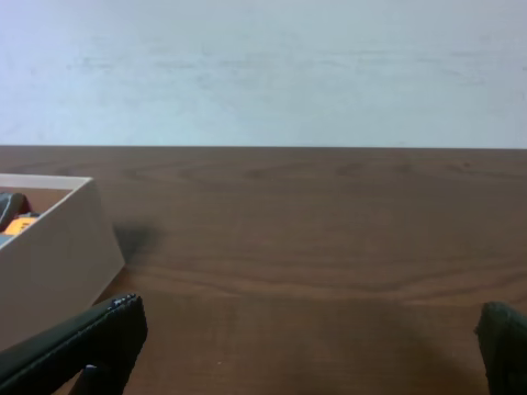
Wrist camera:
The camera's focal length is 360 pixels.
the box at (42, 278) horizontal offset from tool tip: 19.7 cm left
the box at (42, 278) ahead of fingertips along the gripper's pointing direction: 13.8 cm
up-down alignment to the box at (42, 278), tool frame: 9.2 cm down
